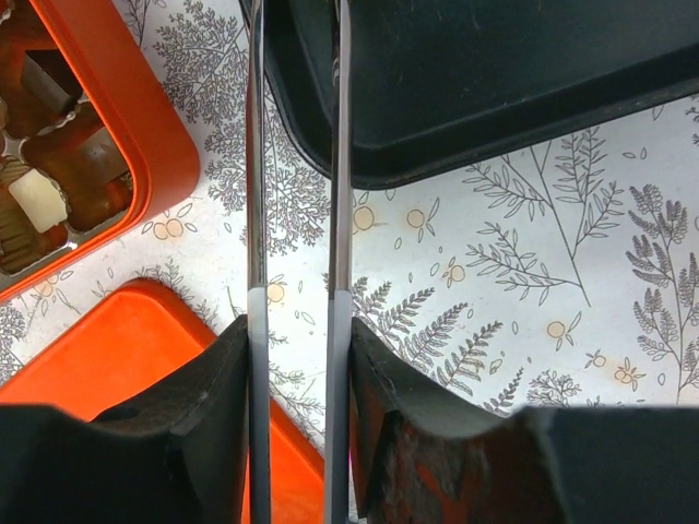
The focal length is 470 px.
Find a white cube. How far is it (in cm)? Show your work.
Position in the image: (33, 190)
Edge pixels: (22, 175), (57, 224)
Size in the image = √((57 − 22)² + (224 − 175)²) = 60 px
Physical size ≈ 2.7 cm
Distance from the camera = focal length × physical size ÷ size in the image = 470 × 2.7 ÷ 60 = 21.1 cm
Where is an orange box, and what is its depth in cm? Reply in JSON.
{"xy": [84, 22], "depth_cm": 17.8}
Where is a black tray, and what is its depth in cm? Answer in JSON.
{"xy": [486, 75], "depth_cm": 19.5}
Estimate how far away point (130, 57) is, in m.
0.201
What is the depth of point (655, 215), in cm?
20.3
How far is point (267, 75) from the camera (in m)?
0.188
